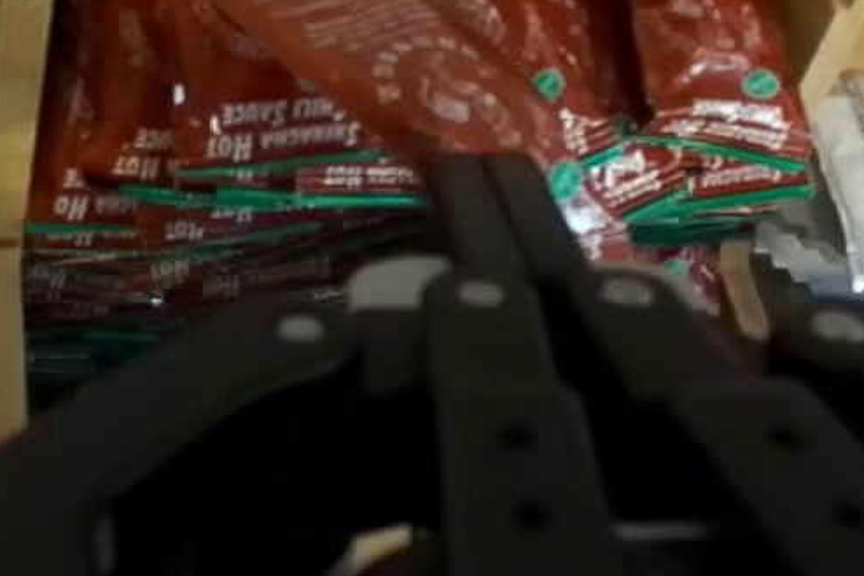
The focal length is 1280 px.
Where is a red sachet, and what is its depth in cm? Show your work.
Pixel: (397, 65)
Edge pixels: (382, 137), (465, 31)
Apparent size = √((465 − 382)² + (137 − 31)²) = 135 px
True size ≈ 2.3 cm
Distance = focal length × true size ÷ apparent size = 1280 × 2.3 ÷ 135 = 21.8 cm
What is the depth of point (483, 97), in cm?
21.6
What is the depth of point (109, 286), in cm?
23.2
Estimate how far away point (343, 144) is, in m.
0.215
